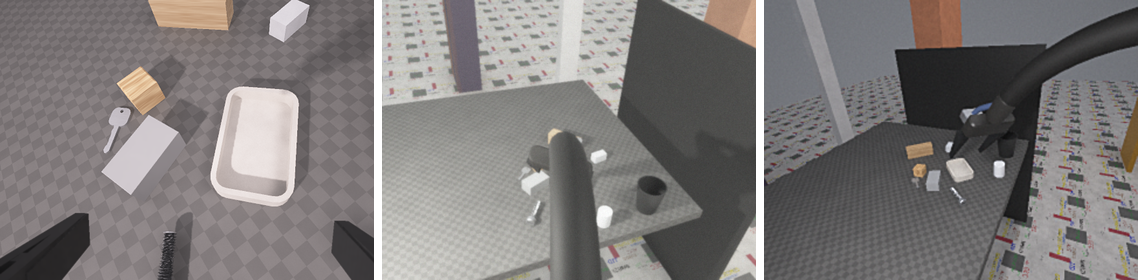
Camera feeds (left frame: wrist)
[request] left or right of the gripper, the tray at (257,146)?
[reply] right
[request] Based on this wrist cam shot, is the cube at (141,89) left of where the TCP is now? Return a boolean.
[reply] true
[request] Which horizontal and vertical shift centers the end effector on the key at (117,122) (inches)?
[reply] left by 4.0, then up by 0.7
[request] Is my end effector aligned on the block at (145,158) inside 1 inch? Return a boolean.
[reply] false
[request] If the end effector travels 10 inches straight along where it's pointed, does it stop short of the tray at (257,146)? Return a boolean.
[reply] false
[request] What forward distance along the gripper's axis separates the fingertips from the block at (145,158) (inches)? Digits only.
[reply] 4.7
